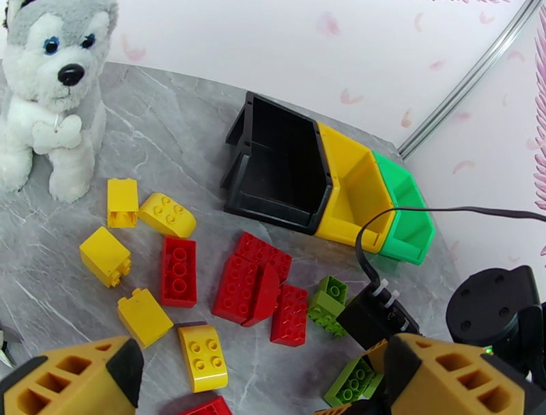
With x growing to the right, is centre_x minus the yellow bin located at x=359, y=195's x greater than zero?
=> No
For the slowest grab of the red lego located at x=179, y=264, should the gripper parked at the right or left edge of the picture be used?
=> Right
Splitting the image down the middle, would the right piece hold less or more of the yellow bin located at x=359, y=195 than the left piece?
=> More
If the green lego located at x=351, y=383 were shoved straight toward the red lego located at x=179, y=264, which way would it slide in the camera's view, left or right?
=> Left
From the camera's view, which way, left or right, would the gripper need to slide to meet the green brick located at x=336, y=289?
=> Right
